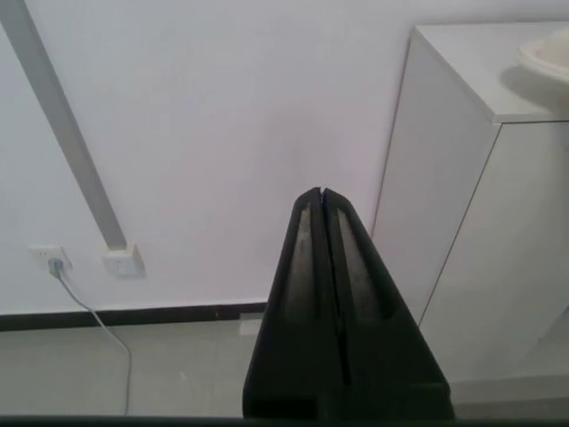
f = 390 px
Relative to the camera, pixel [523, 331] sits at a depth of 75 centimeters.
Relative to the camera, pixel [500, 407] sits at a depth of 101 centimeters.
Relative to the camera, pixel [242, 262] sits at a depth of 103 centimeters.
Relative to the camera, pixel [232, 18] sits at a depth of 63 centimeters.
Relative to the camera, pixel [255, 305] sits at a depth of 115 centimeters.
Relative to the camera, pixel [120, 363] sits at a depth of 109 centimeters.
